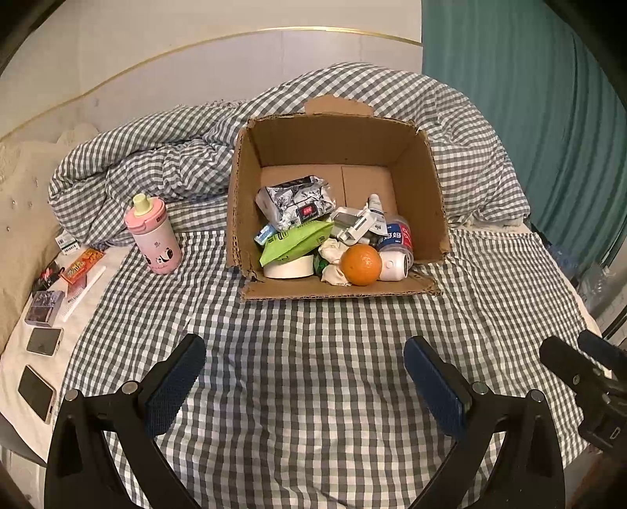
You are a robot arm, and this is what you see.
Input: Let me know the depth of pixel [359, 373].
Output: 0.286 metres
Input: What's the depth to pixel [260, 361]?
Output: 0.299 metres
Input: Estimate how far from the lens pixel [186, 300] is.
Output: 0.372 metres
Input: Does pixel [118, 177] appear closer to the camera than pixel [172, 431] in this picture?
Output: Nope
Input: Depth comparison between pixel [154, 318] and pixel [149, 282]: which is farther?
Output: Pixel [149, 282]
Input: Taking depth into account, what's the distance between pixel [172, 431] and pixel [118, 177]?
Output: 0.541 metres
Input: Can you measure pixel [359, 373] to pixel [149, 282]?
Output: 0.414 metres
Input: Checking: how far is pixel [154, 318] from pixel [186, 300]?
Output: 0.066 metres
